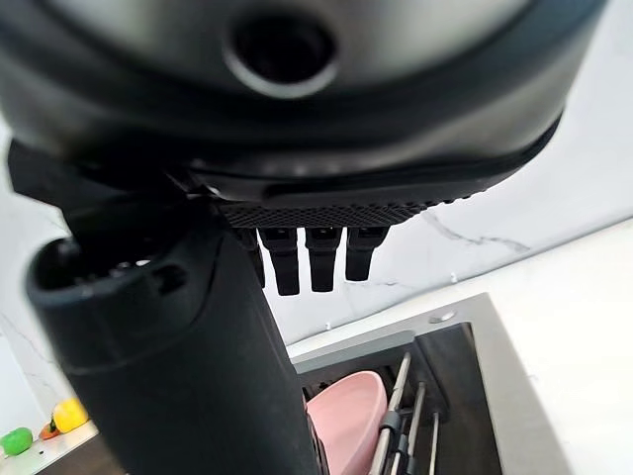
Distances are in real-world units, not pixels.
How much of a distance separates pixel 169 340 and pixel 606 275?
0.36 meters

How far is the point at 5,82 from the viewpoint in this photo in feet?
0.14

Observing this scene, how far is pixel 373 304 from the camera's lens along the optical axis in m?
0.53

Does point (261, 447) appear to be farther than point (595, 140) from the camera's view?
No

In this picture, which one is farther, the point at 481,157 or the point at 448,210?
the point at 448,210

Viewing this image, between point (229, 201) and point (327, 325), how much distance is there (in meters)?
0.55

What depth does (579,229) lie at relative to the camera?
36.9 cm

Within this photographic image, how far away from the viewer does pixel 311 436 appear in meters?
0.09

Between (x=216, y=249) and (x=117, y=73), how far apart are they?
32 mm

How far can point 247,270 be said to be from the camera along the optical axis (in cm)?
6.9

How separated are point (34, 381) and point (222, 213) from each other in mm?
1214

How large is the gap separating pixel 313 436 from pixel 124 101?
96 millimetres

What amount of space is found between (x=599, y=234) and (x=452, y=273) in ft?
0.57

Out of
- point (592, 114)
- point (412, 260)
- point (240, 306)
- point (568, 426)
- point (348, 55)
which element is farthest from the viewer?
point (412, 260)

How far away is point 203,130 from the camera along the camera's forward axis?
1.91 inches

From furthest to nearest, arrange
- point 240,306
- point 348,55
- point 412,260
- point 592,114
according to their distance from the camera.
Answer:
1. point 412,260
2. point 592,114
3. point 240,306
4. point 348,55

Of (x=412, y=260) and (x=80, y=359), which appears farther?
(x=412, y=260)

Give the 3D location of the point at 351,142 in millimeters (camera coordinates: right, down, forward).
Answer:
(6, -19, 53)

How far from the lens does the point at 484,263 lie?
427 mm

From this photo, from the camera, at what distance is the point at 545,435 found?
0.410ft

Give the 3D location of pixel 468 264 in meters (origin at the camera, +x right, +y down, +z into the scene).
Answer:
(0.224, 0.024, 0.438)

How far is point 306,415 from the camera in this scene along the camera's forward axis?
8.4 cm

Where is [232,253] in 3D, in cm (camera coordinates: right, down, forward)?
(-1.8, 0.1, 6.5)
